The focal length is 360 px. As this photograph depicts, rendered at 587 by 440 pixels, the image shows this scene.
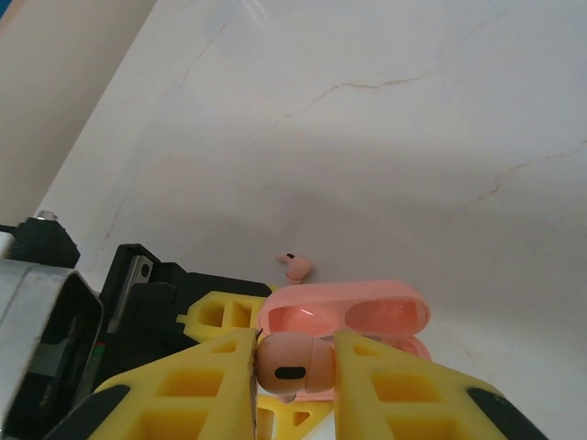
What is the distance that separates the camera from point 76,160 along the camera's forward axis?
51.0 cm

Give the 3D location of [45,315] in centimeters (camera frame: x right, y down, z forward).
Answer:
(-6.1, 2.4, 8.8)

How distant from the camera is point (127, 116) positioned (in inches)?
18.86

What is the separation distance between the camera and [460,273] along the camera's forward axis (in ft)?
0.69

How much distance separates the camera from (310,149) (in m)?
0.30

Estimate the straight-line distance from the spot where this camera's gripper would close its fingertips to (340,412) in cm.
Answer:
2.1

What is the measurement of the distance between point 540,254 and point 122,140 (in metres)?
0.46

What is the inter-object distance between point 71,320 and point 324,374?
7.7 centimetres

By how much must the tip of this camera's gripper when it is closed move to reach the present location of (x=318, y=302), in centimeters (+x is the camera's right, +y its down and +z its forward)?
(0.8, -0.5, 3.1)

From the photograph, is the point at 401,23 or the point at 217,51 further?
the point at 217,51

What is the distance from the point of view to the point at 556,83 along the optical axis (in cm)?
22.0

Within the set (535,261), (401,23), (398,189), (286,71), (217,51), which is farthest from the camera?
(217,51)

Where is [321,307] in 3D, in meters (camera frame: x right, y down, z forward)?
(0.010, 0.031, 0.127)

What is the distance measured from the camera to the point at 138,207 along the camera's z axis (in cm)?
39.4

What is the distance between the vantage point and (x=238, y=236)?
30.6cm

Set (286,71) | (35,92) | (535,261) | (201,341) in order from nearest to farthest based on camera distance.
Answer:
(201,341) → (535,261) → (286,71) → (35,92)

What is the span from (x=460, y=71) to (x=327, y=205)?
135 millimetres

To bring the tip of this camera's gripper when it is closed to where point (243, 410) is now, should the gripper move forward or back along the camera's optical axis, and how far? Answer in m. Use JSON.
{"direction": "back", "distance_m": 0.029}

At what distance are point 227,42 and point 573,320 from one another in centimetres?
41.5

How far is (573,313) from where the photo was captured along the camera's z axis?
178mm

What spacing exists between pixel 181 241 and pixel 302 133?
15.1 cm

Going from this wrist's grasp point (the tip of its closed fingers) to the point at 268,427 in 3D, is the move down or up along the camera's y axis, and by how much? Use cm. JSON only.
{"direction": "down", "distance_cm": 4.2}

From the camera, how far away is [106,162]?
464mm

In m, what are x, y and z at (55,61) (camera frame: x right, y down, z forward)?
(-0.362, -0.242, 0.546)

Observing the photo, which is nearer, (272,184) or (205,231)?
(272,184)

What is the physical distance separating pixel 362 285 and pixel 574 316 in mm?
130

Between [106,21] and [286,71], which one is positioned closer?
[286,71]
